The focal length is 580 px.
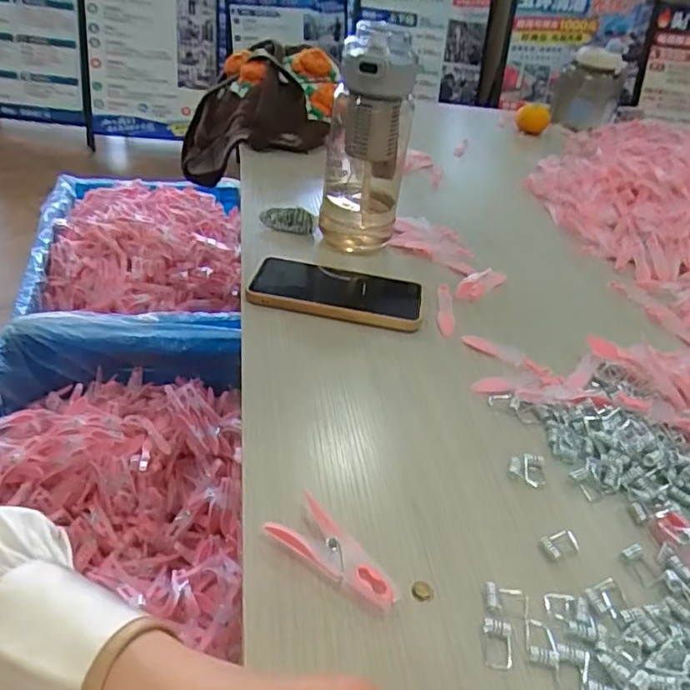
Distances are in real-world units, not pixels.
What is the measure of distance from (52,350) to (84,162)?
1941 millimetres

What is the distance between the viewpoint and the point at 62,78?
8.155 ft

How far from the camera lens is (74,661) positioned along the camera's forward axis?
22.3 centimetres

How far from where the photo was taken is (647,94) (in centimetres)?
246.2

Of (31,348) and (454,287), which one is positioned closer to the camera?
(454,287)

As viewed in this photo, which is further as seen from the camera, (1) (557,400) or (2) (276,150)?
(2) (276,150)

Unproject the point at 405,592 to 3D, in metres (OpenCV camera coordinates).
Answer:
(0.032, 0.131, 0.308)

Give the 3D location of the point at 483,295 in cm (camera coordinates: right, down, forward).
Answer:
(13.6, -4.8, 57.0)

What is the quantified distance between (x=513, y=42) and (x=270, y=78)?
1.81m

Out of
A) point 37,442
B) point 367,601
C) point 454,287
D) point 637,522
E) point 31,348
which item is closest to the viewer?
point 367,601

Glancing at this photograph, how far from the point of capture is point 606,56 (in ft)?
3.72

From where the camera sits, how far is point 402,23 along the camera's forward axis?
96.84 inches

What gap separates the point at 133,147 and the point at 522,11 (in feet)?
5.71

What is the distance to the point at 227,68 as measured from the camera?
3.060 feet

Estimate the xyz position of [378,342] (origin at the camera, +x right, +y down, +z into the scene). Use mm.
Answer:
(29, -2, 497)

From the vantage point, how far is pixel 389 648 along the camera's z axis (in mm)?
288

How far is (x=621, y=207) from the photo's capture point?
0.76m

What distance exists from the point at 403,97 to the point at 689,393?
0.35 m

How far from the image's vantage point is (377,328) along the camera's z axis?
0.50 m

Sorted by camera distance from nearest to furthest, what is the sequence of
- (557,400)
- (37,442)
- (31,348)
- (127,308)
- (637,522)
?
(637,522), (557,400), (37,442), (31,348), (127,308)

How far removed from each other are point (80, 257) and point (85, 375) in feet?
1.03

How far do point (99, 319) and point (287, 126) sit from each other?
18.56 inches

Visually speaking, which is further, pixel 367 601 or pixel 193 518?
pixel 193 518
